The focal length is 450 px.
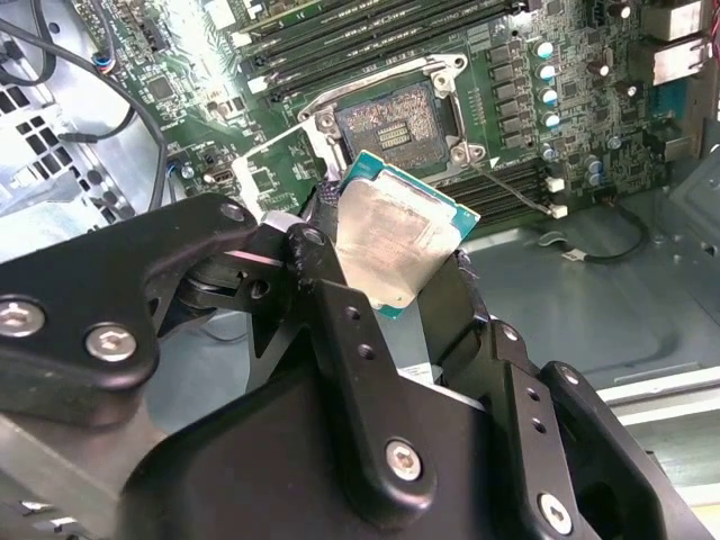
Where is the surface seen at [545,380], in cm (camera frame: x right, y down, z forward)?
(4.6, 2.8, 11.0)

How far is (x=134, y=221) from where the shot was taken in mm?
84

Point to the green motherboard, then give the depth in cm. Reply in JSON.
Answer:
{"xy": [529, 101], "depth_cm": 26.2}

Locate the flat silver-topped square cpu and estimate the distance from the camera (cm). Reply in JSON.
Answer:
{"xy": [396, 225], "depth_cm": 14.4}

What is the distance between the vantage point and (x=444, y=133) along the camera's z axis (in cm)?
27.2

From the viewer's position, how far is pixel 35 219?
220 millimetres

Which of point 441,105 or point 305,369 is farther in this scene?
point 441,105

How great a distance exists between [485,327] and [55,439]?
0.10 meters

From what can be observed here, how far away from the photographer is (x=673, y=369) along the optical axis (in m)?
0.20

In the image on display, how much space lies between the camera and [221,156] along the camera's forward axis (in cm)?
28.6

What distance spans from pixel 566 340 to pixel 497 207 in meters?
0.11

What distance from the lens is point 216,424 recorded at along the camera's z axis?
2.41 inches

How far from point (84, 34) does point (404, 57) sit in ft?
0.60

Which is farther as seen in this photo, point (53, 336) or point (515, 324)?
point (515, 324)

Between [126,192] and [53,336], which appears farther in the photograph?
[126,192]

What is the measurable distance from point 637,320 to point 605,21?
15.9cm

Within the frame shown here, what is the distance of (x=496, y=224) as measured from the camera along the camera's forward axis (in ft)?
1.01

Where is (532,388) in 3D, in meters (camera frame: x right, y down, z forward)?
(0.038, 0.026, 0.096)

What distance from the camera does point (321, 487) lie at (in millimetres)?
60
